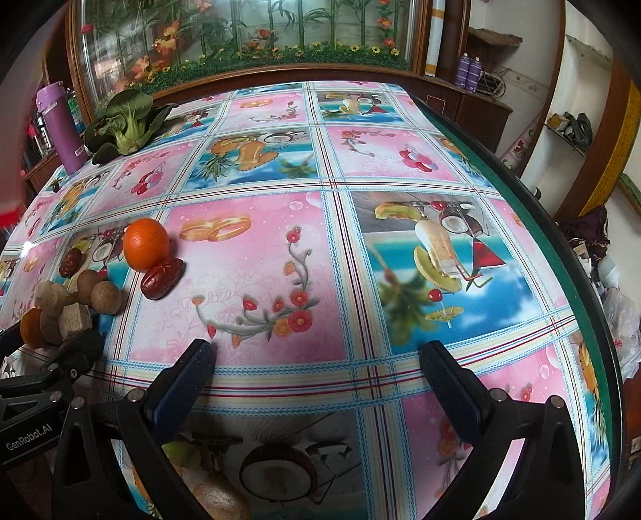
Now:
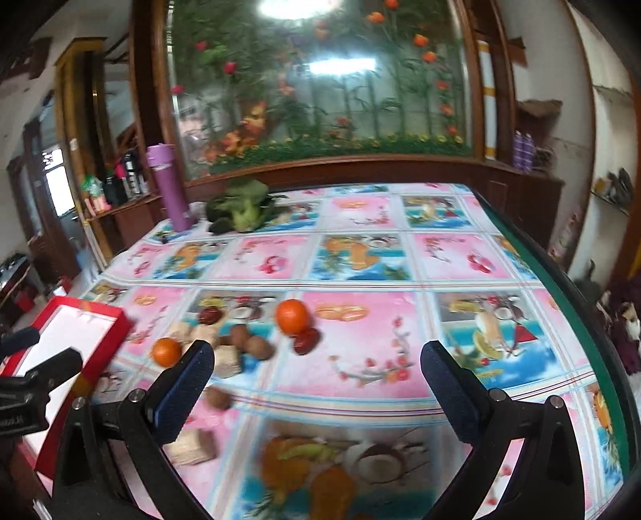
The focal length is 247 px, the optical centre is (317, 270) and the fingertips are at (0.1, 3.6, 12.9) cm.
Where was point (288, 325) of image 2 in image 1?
[135, 257]
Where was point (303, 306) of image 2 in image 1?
[158, 226]
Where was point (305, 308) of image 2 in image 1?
[163, 229]
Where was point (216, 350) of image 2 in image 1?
[62, 313]
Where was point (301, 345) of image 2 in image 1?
[148, 284]
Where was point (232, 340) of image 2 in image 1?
[79, 294]
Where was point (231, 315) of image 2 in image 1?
[93, 258]
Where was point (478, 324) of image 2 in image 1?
[419, 236]
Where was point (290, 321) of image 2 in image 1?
[137, 250]
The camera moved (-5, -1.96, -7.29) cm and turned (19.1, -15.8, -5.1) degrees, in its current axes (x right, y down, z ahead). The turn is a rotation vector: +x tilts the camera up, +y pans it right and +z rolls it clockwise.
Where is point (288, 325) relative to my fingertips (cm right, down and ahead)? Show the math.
In image 1: (135, 257)
Lens distortion: too large to triangulate
Estimated depth ~ 21.6 cm
Right of the camera ~ -2.6 cm
Down from the camera ~ 5.0 cm
From the fingertips = (right, down, depth) - fingertips = (-2.6, 5.0, 21.6) - (0.1, 3.6, 12.9) = (-2.7, 1.4, 8.7) cm
Between the fingers? no
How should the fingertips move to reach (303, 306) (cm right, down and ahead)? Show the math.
In image 1: (158, 226)
Lens distortion: too large to triangulate
Estimated depth ~ 22.4 cm
Right of the camera = (x - centre x) * depth / focal length = (303 - 317) * 22.4 / 247 = -1.3 cm
Down from the camera = (y - centre y) * depth / focal length = (306 - 270) * 22.4 / 247 = 3.3 cm
From the fingertips = (right, down, depth) - fingertips = (-1.3, 3.3, 22.4) - (0.1, 3.6, 12.9) = (-1.4, -0.3, 9.5) cm
Between the fingers? no
